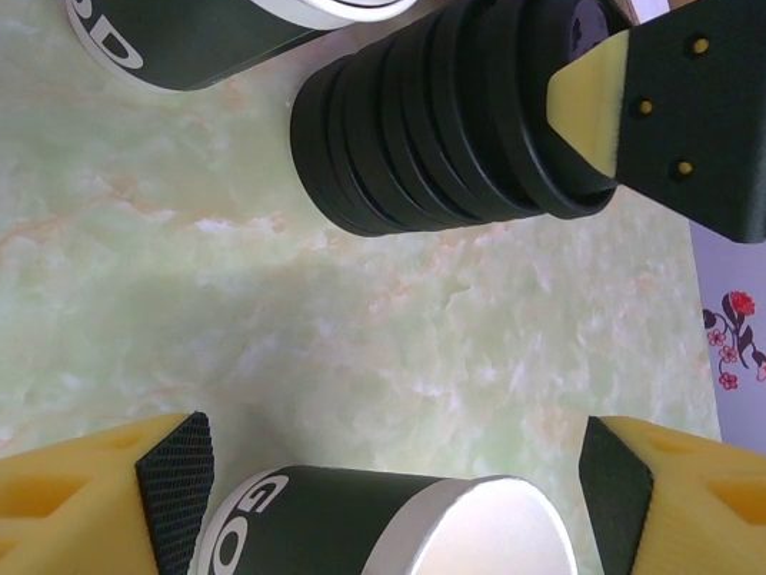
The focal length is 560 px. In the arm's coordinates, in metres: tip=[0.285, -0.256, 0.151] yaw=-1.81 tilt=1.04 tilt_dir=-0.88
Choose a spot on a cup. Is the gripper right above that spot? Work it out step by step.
Cup: at (300, 518)
Where the gripper would land: (109, 386)
Error right in the picture ~ 0.043 m
Error up in the picture ~ -0.039 m
Picture right, in the arm's axes = (cos(yaw), sin(yaw)) = (cos(-1.81), sin(-1.81)) = (-0.237, -0.972)
Picture up, in the arm's axes = (-sin(yaw), cos(yaw)) = (0.972, -0.237)
Move = error right * picture right + error up * picture up = 0.043 * (-0.237, -0.972) + (-0.039) * (0.972, -0.237) = (-0.048, -0.033) m
Target = tip + move = (0.285, -0.256) + (-0.048, -0.033) = (0.237, -0.289) m
Length of the move = sqrt((-0.048)**2 + (-0.033)**2) = 0.058 m
Lined up (within 0.02 m)? 0.058 >= 0.02, so no
